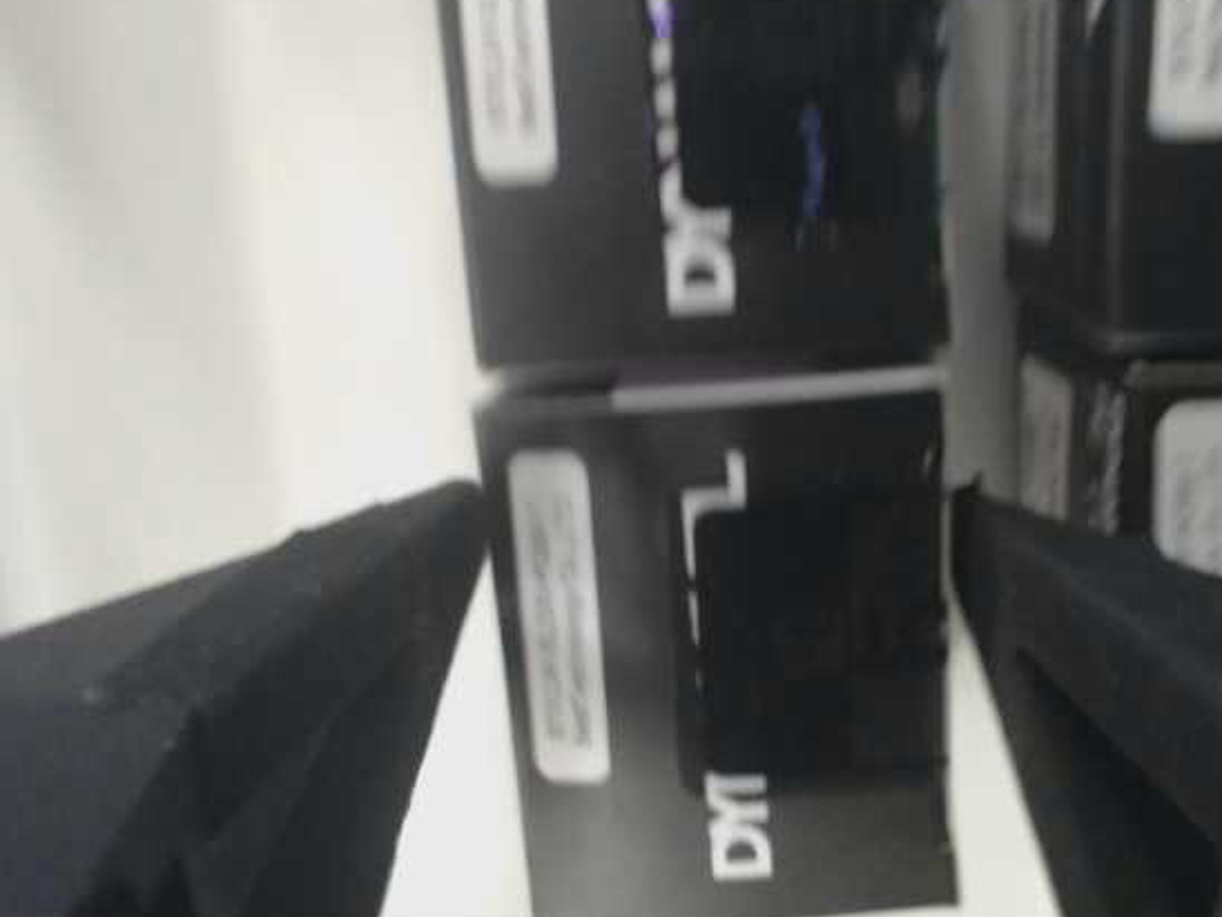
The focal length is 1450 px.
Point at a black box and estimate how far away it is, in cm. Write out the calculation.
Pixel: (696, 110)
Endpoints: (456, 153), (935, 142)
Apparent size = √((935 - 456)² + (153 - 142)²) = 479 px
Real size ≈ 4.8 cm
Distance = focal length × real size / apparent size = 1450 × 4.8 / 479 = 14.5 cm
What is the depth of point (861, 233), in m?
0.15
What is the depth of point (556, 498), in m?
0.15
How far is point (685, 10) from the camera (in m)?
0.14
